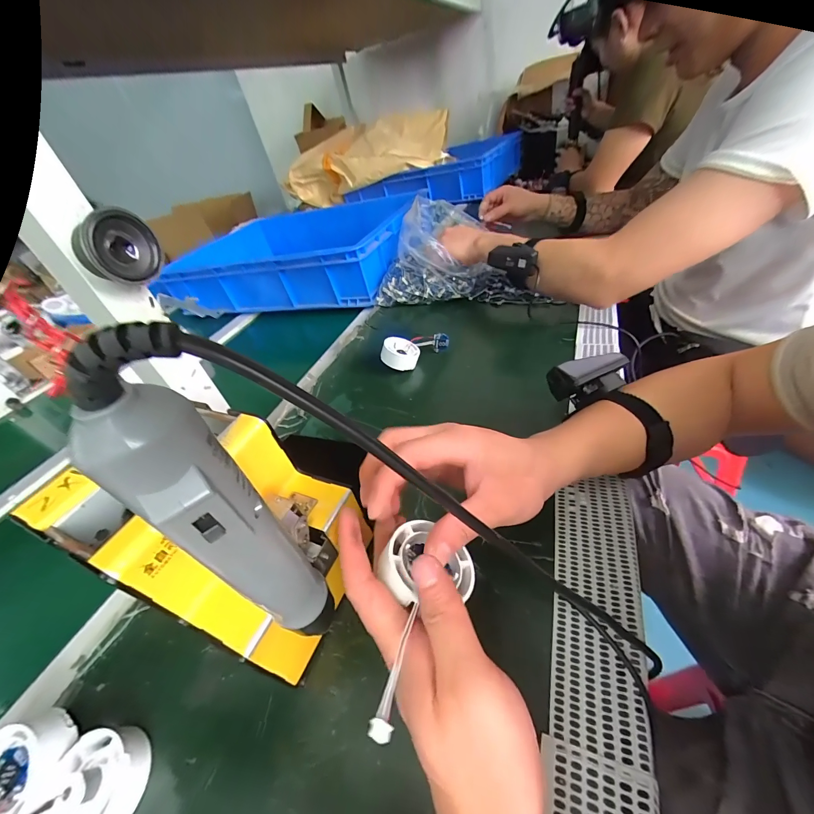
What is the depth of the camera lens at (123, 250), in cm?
27.8
